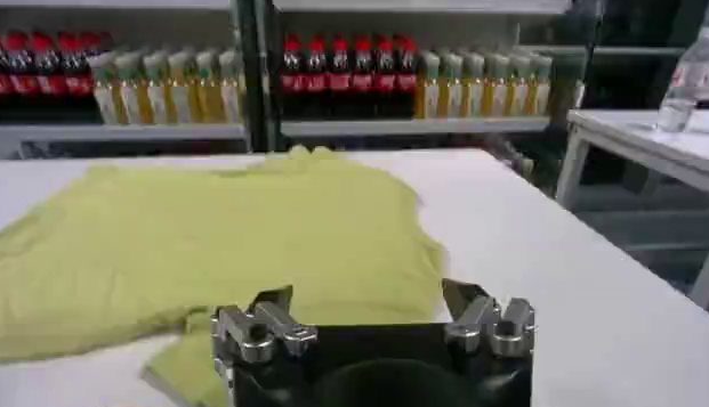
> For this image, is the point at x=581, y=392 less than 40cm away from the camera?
Yes
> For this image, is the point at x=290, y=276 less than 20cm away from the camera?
No
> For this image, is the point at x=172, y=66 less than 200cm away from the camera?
Yes
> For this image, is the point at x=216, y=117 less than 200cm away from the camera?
Yes
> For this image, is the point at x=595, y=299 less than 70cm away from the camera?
Yes
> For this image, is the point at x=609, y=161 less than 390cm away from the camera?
Yes
